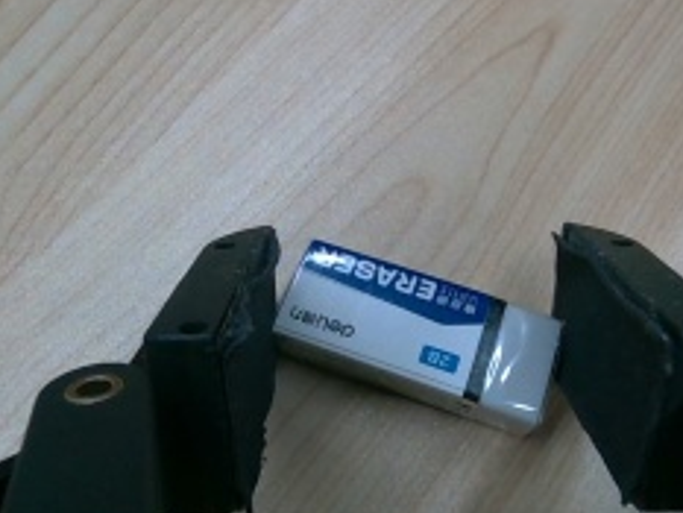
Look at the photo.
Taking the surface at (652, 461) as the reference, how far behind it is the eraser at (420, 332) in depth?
2.0 cm
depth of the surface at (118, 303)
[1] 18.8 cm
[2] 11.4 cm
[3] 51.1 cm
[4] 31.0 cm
2
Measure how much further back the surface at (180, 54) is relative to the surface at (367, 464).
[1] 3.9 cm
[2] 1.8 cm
1
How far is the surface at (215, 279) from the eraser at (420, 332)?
3.0 cm
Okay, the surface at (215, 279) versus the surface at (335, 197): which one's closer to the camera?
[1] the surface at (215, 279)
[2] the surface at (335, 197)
1
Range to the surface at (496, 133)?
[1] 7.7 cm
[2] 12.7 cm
2
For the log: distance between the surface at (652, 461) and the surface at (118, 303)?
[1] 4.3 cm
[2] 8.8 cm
2
